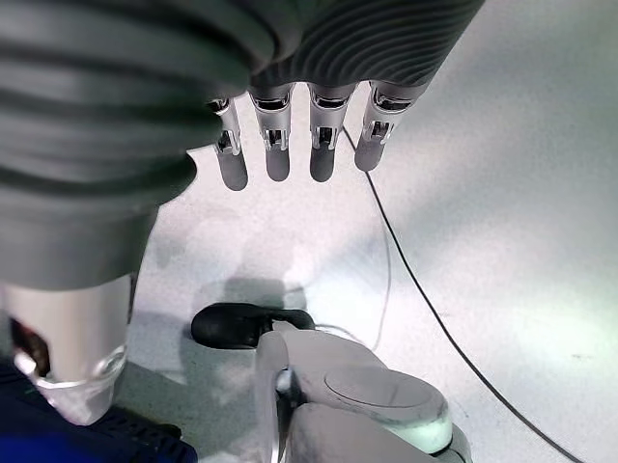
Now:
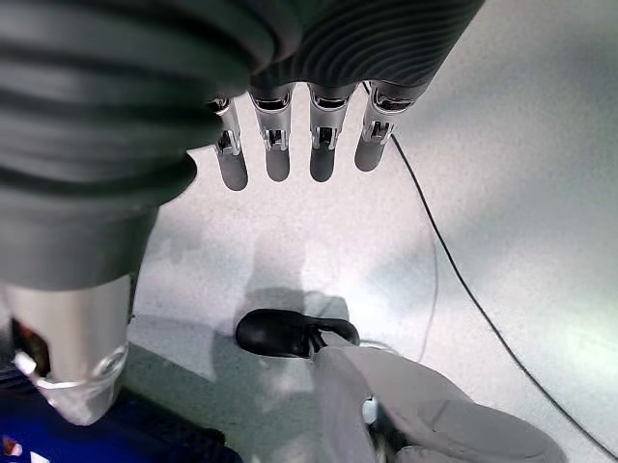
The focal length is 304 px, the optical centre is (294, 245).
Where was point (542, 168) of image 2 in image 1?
[486, 158]
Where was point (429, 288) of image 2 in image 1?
[382, 277]
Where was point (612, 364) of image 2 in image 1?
[556, 342]
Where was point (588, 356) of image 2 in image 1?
[532, 336]
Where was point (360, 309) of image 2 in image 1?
[316, 298]
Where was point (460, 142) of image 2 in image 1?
[408, 134]
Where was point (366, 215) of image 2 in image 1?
[320, 206]
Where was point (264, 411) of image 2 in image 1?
[221, 403]
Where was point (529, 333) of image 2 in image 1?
[476, 315]
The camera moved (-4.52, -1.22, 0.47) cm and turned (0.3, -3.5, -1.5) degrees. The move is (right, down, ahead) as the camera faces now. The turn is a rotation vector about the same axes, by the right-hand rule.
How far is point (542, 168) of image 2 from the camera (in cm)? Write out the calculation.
Same point in image 1: (486, 158)
Lens distortion: small
Corrected for the turn = (486, 158) rotated by (-0.3, 3.5, 1.5) degrees = (515, 162)
Disparity in x = 515 - 542 = -27 px
Pixels from centre = 515 - 294 = 221 px
Depth = (focal length * move right - pixels from centre * move ahead) / disparity = (304 * (-4.52) - 221 * 0.47) / (-27) = (-1374.08 - 103.87) / (-27) = -1477.95 / (-27) = 54.7 cm
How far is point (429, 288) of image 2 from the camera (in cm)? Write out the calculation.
Same point in image 1: (382, 277)
Lens distortion: small
Corrected for the turn = (382, 277) rotated by (-0.3, 3.5, 1.5) degrees = (402, 282)
Disparity in x = 402 - 429 = -27 px
Pixels from centre = 402 - 294 = 108 px
Depth = (focal length * move right - pixels from centre * move ahead) / disparity = (304 * (-4.52) - 108 * 0.47) / (-27) = (-1374.08 - 50.76) / (-27) = -1424.84 / (-27) = 52.8 cm
